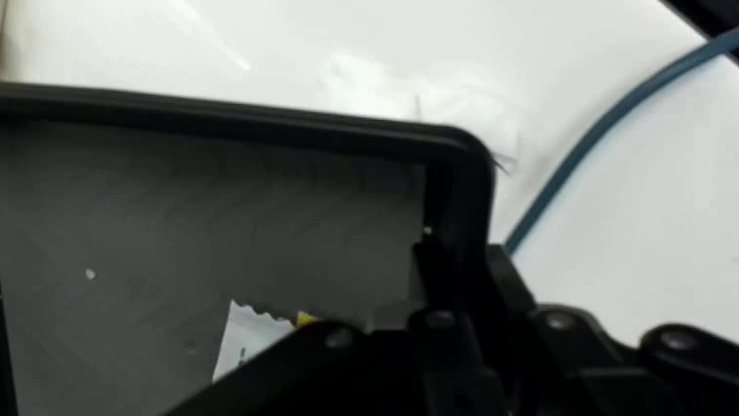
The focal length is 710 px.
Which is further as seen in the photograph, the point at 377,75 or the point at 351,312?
the point at 377,75

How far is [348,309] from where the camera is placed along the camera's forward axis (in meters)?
0.212

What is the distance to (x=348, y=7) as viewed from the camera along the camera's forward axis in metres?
0.427

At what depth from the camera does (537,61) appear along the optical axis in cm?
39.6

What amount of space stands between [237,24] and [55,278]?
0.270 metres

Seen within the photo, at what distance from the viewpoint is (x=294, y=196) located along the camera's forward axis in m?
0.203

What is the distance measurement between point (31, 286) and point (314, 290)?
98 millimetres

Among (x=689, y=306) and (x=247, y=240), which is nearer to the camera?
(x=247, y=240)

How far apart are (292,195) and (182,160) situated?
34mm

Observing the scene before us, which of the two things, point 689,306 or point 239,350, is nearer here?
point 239,350

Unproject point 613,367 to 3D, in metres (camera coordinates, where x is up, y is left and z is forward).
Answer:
(-0.024, -0.037, 0.110)

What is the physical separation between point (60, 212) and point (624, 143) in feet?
0.967

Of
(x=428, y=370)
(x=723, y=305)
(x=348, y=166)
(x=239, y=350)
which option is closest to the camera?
(x=428, y=370)

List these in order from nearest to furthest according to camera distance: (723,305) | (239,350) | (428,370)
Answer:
(428,370) < (239,350) < (723,305)

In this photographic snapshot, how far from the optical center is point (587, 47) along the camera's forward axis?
1.263ft

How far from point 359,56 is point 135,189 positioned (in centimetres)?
24.5

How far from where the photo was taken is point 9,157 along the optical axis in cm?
21.8

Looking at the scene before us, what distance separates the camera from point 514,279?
150 mm

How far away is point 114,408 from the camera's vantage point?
0.790 feet

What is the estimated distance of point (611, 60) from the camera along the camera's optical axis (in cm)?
38.3

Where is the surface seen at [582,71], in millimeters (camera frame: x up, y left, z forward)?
(72, -113, 389)

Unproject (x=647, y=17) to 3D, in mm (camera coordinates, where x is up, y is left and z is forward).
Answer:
(96, -139, 371)

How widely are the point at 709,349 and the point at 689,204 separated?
0.296 metres
